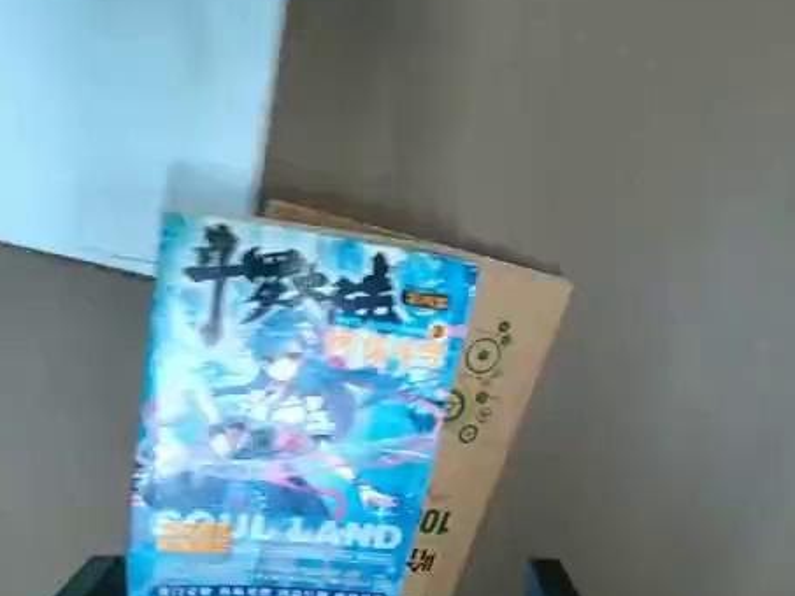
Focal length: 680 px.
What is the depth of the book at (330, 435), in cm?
32.7
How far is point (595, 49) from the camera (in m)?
0.34
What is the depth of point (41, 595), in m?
0.36
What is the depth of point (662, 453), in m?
0.45
